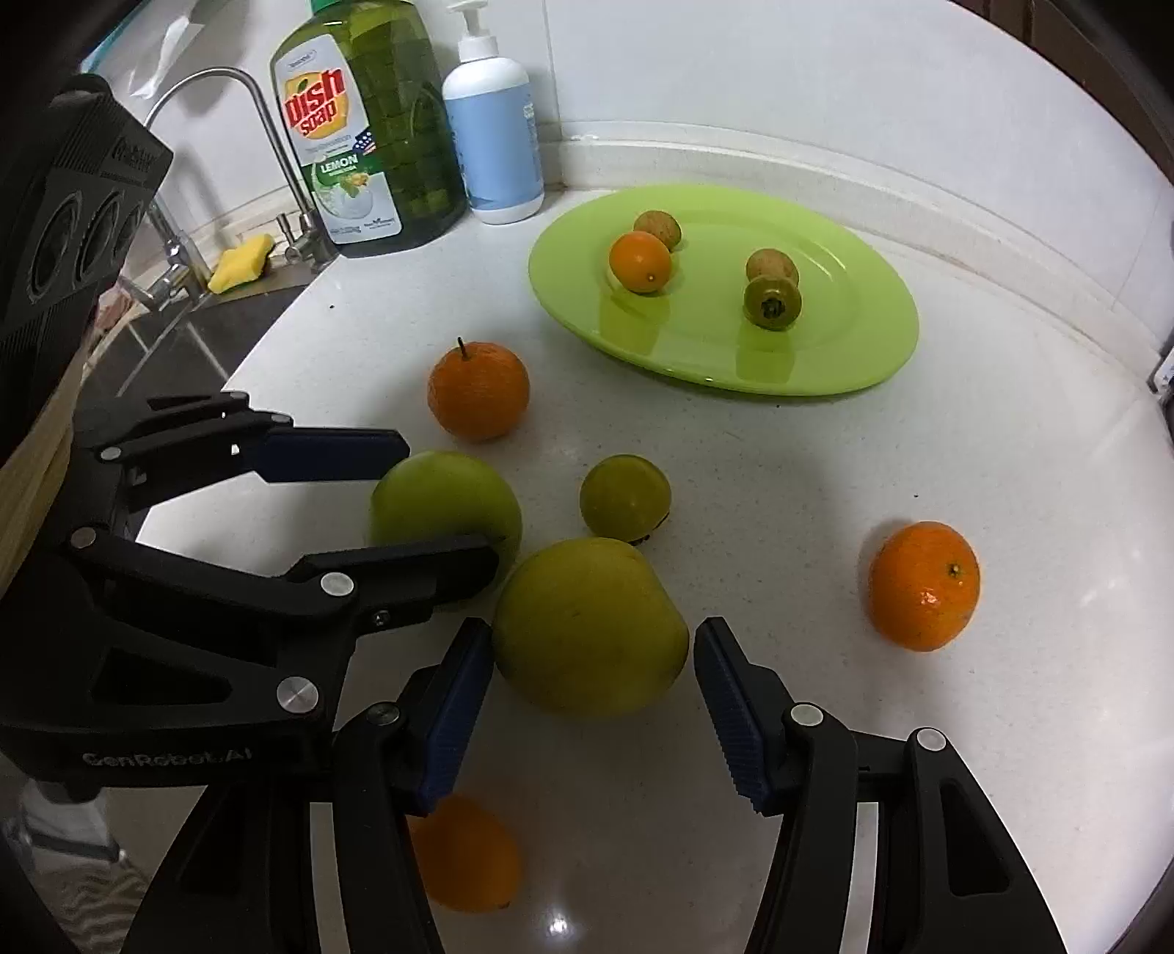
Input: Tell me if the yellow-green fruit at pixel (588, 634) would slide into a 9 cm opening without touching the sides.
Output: Yes
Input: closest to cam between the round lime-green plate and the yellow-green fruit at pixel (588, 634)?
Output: The yellow-green fruit
